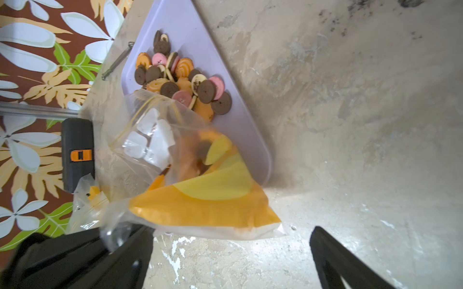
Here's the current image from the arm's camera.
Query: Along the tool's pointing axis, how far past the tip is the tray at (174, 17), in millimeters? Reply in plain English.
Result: The forward offset of the tray at (174, 17) from the gripper's fingertips along the gripper's pointing direction is 298 mm.
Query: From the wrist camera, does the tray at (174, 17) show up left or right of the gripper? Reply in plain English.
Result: Aligning the TCP with the tray at (174, 17) requires a shift to the left.
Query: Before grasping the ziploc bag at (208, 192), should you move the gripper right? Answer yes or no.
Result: no
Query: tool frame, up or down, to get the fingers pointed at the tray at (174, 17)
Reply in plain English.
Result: In the gripper's frame, pointing straight at the tray at (174, 17) requires the gripper to move up.
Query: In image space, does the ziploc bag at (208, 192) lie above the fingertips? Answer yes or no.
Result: Yes.
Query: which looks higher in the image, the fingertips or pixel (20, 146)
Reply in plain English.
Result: Pixel (20, 146) is higher in the image.
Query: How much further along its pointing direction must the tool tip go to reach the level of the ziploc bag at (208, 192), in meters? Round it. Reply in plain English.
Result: Projected onto the approach axis, the distance from the fingertips to the ziploc bag at (208, 192) comes to 0.04 m.
